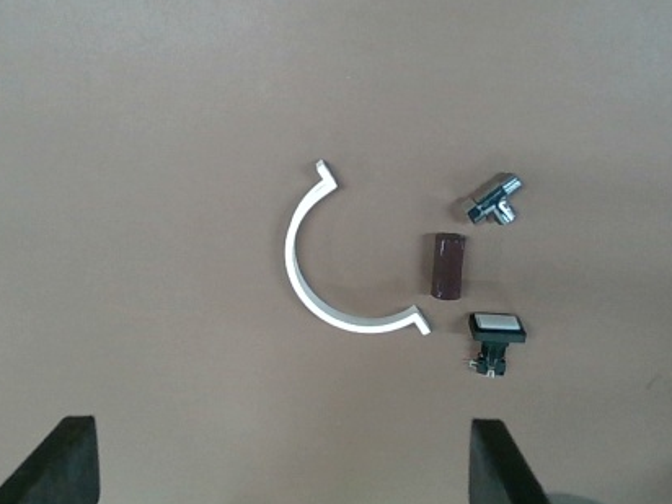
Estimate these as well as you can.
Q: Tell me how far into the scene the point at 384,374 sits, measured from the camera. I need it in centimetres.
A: 67.0 centimetres
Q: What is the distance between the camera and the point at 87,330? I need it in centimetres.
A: 66.4 centimetres
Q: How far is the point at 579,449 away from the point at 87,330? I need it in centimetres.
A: 53.8 centimetres
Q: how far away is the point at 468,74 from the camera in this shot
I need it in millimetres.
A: 585 millimetres
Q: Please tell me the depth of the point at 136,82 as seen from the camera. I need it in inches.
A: 23.3 inches
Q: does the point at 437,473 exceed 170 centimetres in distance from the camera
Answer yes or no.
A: no
